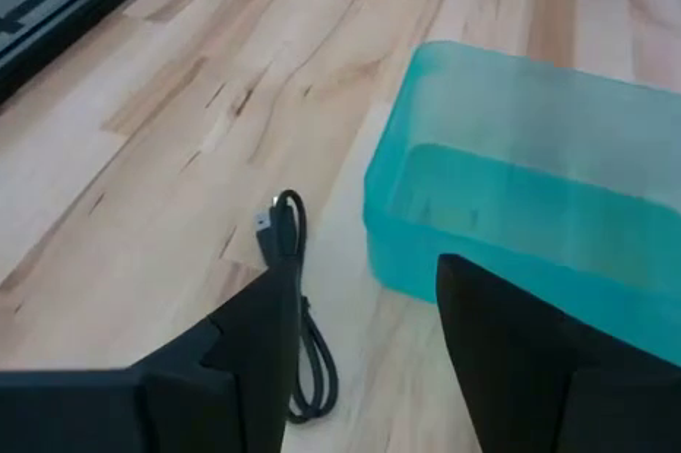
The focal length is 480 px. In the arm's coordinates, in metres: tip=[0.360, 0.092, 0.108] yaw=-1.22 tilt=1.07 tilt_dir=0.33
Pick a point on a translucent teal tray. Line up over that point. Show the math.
Translucent teal tray: at (598, 183)
Where the gripper would land: (338, 421)
Error right in the picture ≈ 0.158 m
Error up in the picture ≈ 0.134 m
Picture right, in the arm's axes = (cos(yaw), sin(yaw)) = (cos(-1.22), sin(-1.22)) = (0.344, -0.939)
Picture up, in the arm's axes = (-sin(yaw), cos(yaw)) = (0.939, 0.344)
Move = error right × picture right + error up × picture up = 0.158 × (0.344, -0.939) + 0.134 × (0.939, 0.344) = (0.180, -0.102) m
New position = tip + move = (0.360, 0.092) + (0.180, -0.102) = (0.540, -0.010) m
Distance to move = √(0.180² + (-0.102)²) = 0.207 m
Lined up to begin with (within 0.02 m)? 0.207 ≥ 0.02, so no
